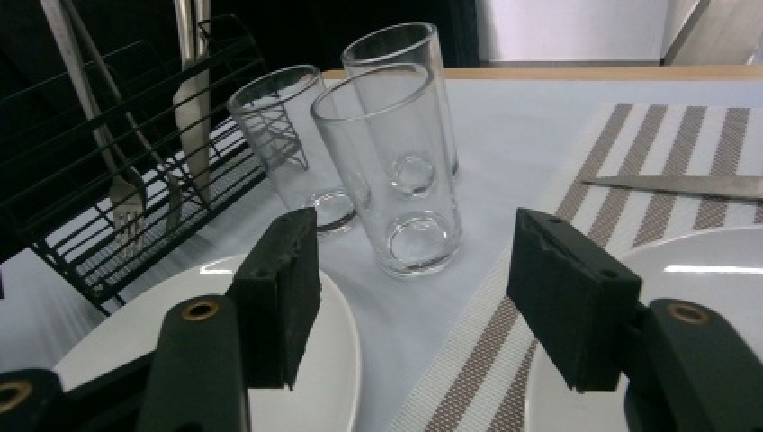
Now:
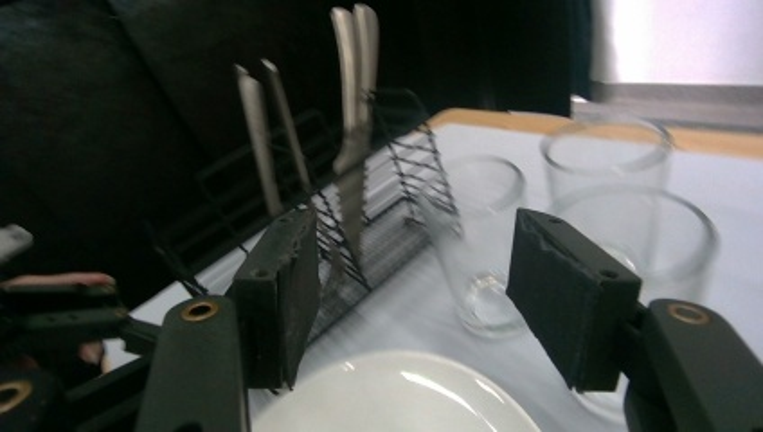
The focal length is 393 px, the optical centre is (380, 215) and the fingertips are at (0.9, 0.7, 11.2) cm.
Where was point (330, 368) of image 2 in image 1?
[178, 274]
